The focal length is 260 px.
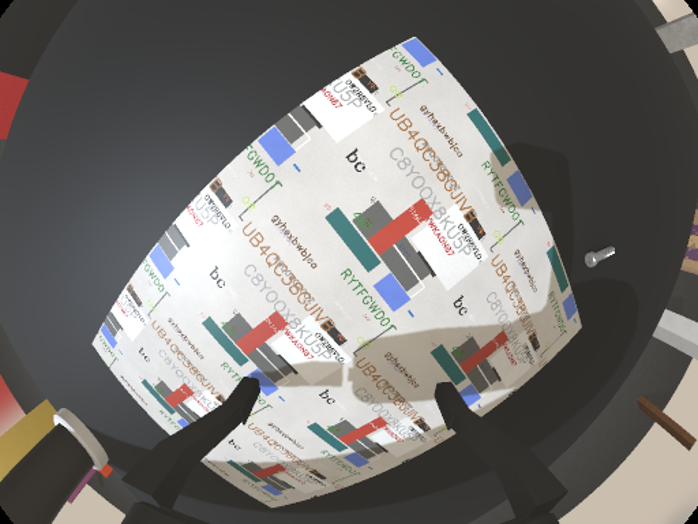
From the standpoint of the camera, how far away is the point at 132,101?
3.97 inches

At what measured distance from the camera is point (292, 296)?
0.404 feet

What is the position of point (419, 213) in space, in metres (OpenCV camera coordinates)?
(0.032, -0.022, 0.117)

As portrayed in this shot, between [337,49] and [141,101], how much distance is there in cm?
11.7

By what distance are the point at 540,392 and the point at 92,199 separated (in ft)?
1.099

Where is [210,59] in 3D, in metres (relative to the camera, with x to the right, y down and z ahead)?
(-0.074, -0.109, 0.099)

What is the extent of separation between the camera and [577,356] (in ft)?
0.447

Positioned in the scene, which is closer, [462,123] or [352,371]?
[462,123]

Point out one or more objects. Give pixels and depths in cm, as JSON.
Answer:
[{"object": "bolt", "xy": [595, 257], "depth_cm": 11.3}]

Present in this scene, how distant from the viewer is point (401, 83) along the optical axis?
105 mm

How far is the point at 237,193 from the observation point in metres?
0.114

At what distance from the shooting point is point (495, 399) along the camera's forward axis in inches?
5.45

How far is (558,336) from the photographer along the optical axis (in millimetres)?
131

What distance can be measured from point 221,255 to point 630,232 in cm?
27.9

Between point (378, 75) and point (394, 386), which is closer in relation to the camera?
point (378, 75)

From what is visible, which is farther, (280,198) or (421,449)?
(421,449)

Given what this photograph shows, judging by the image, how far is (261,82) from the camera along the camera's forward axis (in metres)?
0.104

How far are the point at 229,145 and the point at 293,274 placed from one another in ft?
0.231
